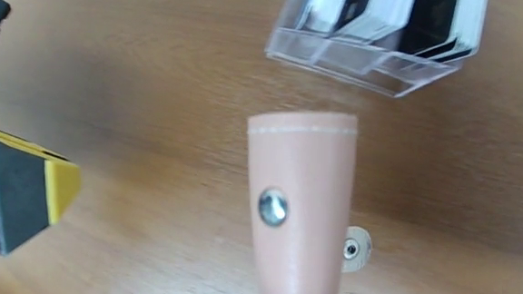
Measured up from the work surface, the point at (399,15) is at 2.5 inches.
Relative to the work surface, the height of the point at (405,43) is 1.9 inches.
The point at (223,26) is 0.0 inches above the work surface.
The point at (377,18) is 2.5 inches above the work surface.
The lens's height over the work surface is 9.2 inches.
